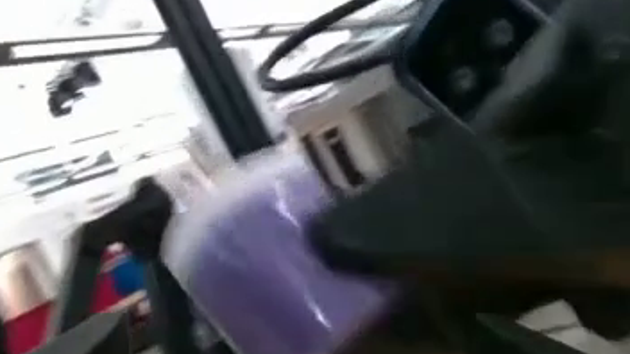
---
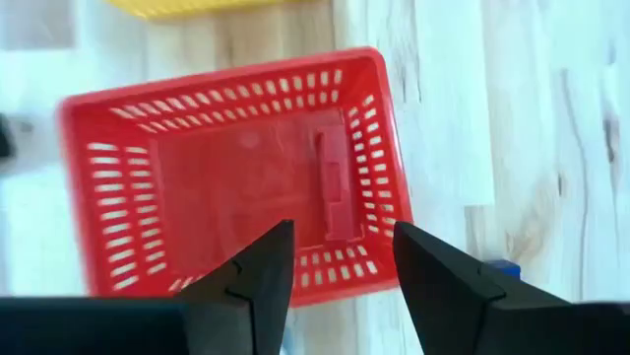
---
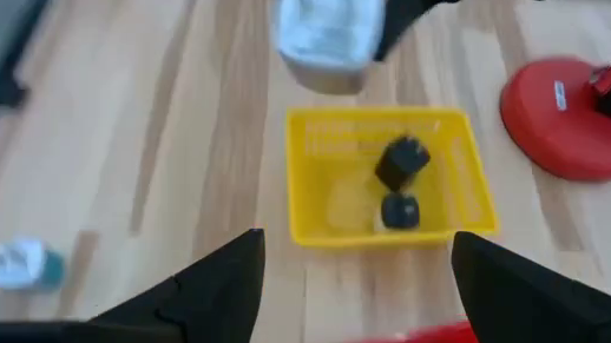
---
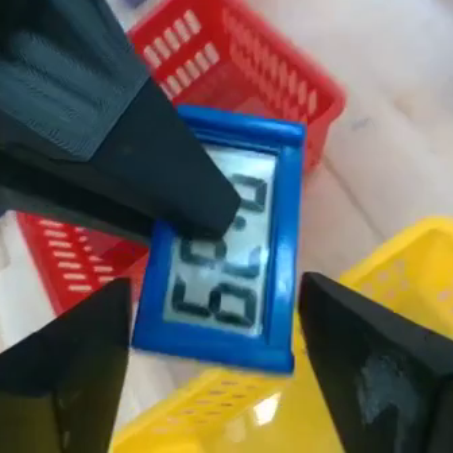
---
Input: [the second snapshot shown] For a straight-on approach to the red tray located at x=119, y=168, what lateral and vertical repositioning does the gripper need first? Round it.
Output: left: 12 cm and up: 0 cm
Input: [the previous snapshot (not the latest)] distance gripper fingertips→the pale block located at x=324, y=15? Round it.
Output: about 7 cm
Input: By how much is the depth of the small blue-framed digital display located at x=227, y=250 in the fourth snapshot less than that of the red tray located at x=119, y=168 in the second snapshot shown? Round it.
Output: 7 cm
